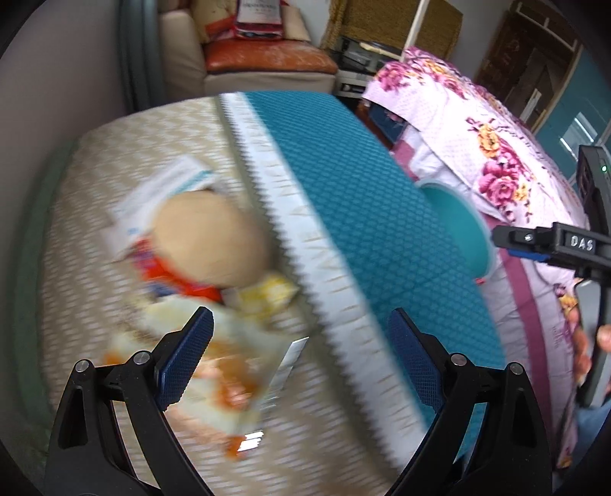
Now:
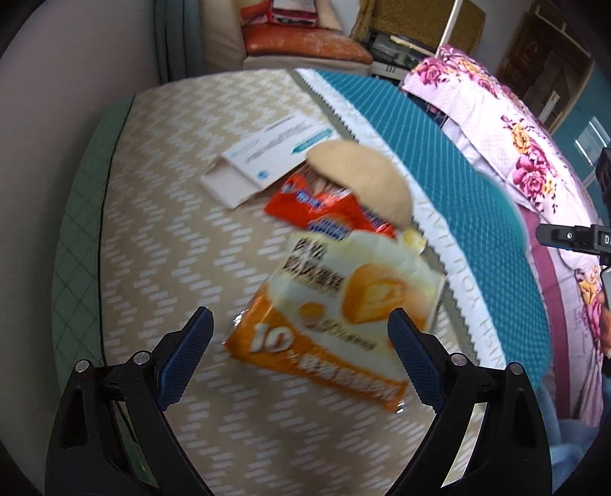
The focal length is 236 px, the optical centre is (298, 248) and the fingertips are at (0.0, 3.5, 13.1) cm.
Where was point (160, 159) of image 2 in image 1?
[81, 210]
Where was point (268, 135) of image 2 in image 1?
[149, 186]
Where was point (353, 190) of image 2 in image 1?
[166, 255]
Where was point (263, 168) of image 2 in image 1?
[135, 223]
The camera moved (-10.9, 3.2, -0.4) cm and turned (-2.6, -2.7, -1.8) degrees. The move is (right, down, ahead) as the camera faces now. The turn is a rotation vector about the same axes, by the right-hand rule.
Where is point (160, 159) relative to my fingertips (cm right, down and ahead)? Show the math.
In image 1: (81, 210)
Lens distortion: too large to triangulate
Depth by eye ≈ 20.5 cm
Right of the camera ≈ -14.6 cm
Down from the camera ≈ -9.5 cm
From the fingertips = (right, down, depth) - fingertips = (-14.6, -9.5, 20.5) - (0.0, 3.5, 13.1) = (-14.6, -13.0, 7.4) cm
Between the fingers? no
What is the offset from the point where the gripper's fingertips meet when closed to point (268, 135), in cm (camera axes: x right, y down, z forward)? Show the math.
In image 1: (149, 186)
Lens distortion: too large to triangulate
Depth by eye ≈ 20.5 cm
Right of the camera ≈ -2.9 cm
Down from the camera ≈ -10.8 cm
From the fingertips = (right, down, depth) - fingertips = (-2.9, -10.8, 20.5) - (0.0, 3.5, 13.1) = (-2.9, -14.3, 7.4) cm
Between the fingers? no
